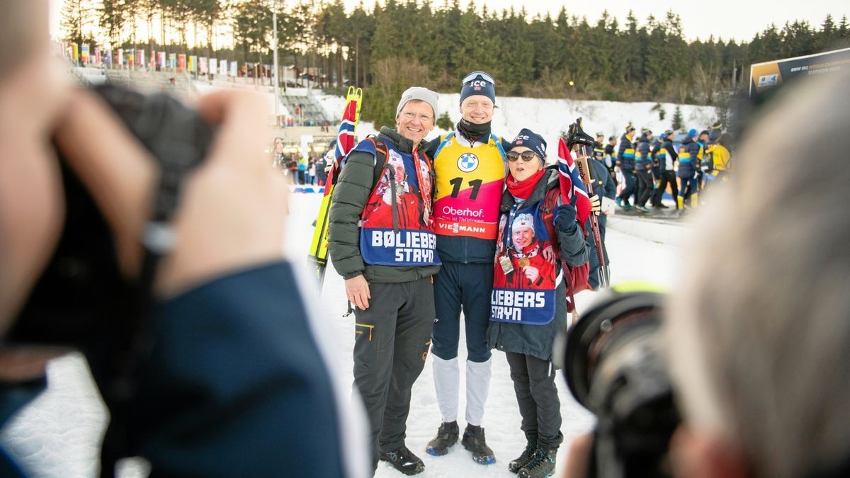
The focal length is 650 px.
(1) Tell me how far into the scene the surface at [42, 97] sits, measured from the camera. [meters]
Solution: 0.81
(2) How big is the depth gap between the pair of skis at [332, 178] and the black trousers at [392, 355], in meters?
Solution: 0.70
(3) From the camera, how far is the surface at [846, 353], in meters?
Solution: 0.76
(4) What is the distance between the camera and the athlete in blue and yellow team suit at [464, 262], in meters?
Solution: 2.96
